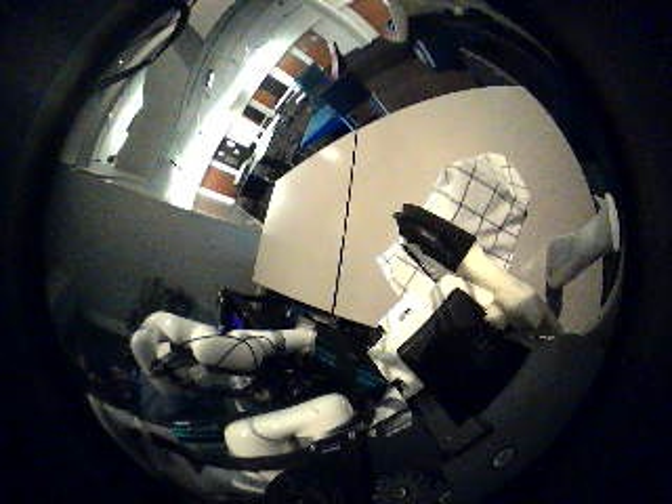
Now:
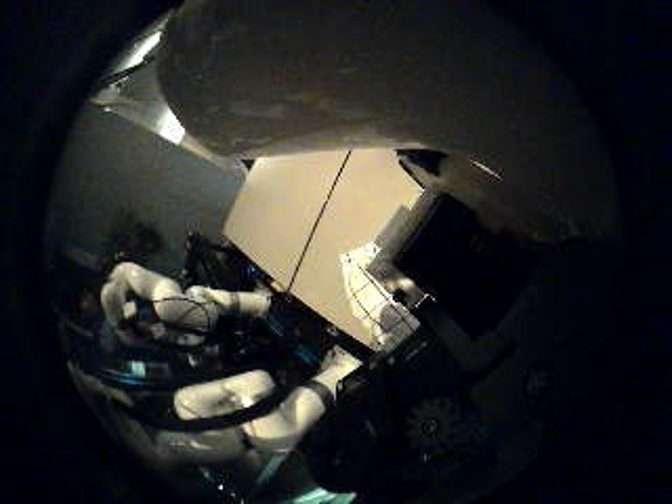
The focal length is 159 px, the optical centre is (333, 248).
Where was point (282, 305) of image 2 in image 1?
[329, 334]
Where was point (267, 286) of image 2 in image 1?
[310, 320]
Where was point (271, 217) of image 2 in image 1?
[298, 250]
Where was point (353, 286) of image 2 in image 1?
[401, 280]
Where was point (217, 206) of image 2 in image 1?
[243, 263]
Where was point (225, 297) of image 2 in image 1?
[268, 335]
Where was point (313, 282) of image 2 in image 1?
[357, 295]
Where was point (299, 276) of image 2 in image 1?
[340, 296]
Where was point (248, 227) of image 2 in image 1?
[278, 265]
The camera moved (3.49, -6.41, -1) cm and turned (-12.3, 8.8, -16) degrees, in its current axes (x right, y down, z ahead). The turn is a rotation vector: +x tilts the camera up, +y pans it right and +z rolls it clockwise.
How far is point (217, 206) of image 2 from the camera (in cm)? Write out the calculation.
Same point in image 1: (243, 263)
Lens distortion: too large to triangulate
Depth ≈ 171.3 cm
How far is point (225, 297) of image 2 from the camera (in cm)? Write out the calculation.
Same point in image 1: (268, 335)
Lens distortion: too large to triangulate
Depth ≈ 51.2 cm
